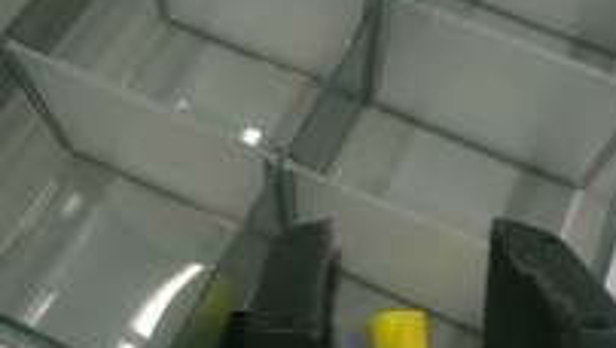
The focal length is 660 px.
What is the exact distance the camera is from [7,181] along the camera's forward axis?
0.173 meters

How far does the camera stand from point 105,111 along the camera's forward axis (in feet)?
0.483

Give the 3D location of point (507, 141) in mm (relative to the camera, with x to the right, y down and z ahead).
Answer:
(52, -8, 169)

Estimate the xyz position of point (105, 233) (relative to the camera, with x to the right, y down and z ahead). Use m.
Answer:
(-0.050, 0.015, 0.167)

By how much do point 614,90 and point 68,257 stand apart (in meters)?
0.132

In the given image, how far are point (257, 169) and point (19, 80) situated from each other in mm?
58

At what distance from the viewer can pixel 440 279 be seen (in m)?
0.137

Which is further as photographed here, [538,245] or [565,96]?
[565,96]

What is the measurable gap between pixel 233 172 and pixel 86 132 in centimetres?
4.2

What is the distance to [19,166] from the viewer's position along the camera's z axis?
0.174 meters

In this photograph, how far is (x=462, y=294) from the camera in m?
0.139

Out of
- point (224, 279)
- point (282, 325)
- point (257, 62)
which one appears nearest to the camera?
point (282, 325)

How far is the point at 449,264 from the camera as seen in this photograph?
0.130 meters

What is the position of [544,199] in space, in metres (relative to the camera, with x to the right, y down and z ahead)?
(0.062, 0.007, 0.171)

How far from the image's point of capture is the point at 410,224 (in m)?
0.125

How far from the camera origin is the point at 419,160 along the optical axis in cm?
17.6

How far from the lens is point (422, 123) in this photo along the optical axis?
0.180 m

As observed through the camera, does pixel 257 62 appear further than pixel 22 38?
Yes

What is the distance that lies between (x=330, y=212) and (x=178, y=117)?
0.117ft

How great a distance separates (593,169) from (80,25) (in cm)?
14.4

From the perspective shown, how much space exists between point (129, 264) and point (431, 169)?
0.080 metres

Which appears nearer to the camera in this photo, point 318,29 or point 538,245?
point 538,245

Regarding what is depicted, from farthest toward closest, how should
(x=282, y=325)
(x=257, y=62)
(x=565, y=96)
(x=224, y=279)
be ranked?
(x=257, y=62)
(x=565, y=96)
(x=224, y=279)
(x=282, y=325)
